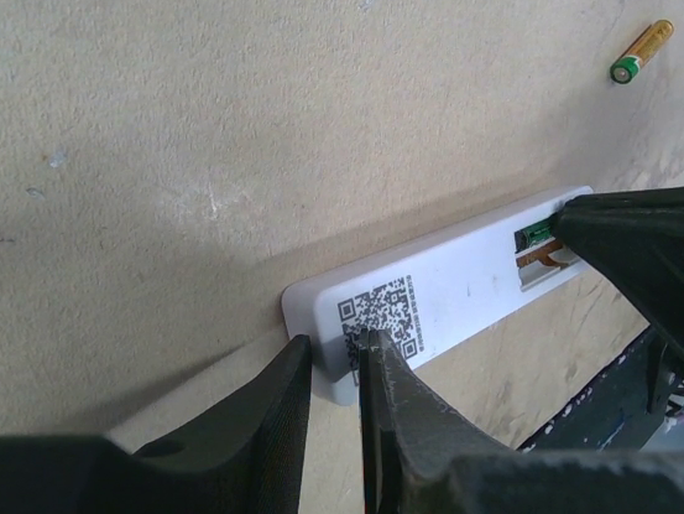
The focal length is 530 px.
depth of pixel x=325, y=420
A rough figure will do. 188 mm
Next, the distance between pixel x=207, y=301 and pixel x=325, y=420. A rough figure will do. 71 mm
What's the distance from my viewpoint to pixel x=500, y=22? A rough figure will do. 183 mm
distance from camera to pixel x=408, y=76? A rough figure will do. 164 mm
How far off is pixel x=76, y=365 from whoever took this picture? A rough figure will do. 127 mm
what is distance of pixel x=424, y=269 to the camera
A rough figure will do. 164 mm
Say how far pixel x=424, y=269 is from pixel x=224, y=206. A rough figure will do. 64 mm
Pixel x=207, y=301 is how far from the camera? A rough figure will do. 144 mm
